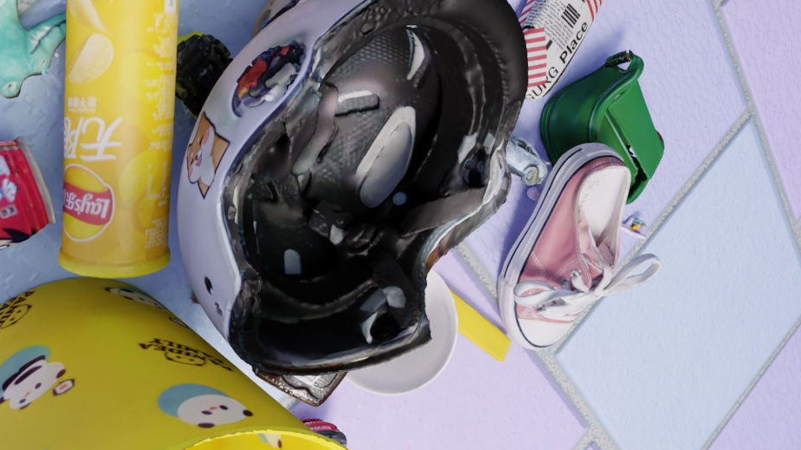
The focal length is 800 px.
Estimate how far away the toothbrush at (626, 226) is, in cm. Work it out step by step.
Edges: (529, 186), (647, 229)
True span parallel to the image plane ≈ 13.2 cm
Span in the image = √((647 - 529)² + (229 - 186)²) = 126 px
Depth = focal length × true span / span in the image = 800 × 13.2 / 126 = 83.8 cm
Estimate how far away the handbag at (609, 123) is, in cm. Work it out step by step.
Edges: (627, 50), (627, 203)
True span parallel to the image plane ≈ 15.2 cm
Span in the image = 203 - 50 = 153 px
Depth = focal length × true span / span in the image = 800 × 15.2 / 153 = 79.5 cm
